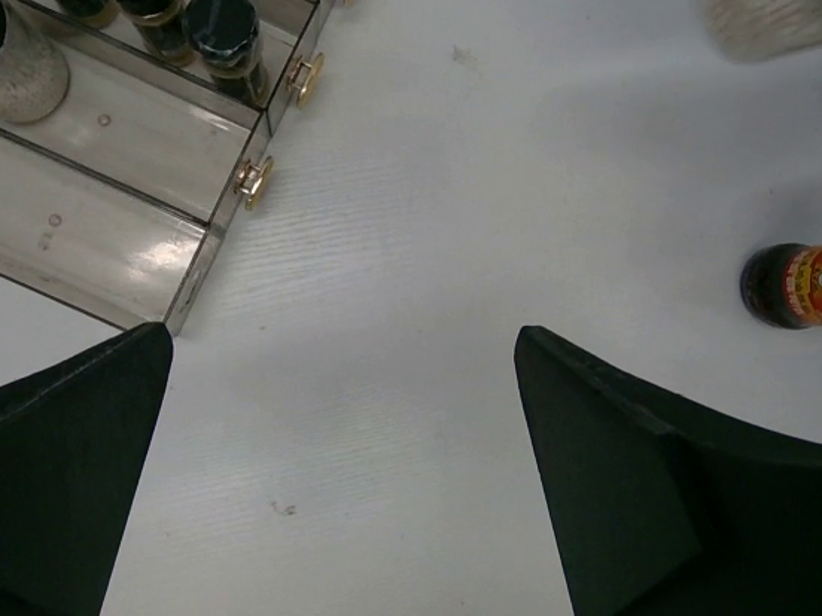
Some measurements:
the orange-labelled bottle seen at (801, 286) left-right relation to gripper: right
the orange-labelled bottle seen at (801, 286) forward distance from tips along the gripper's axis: 162 millimetres
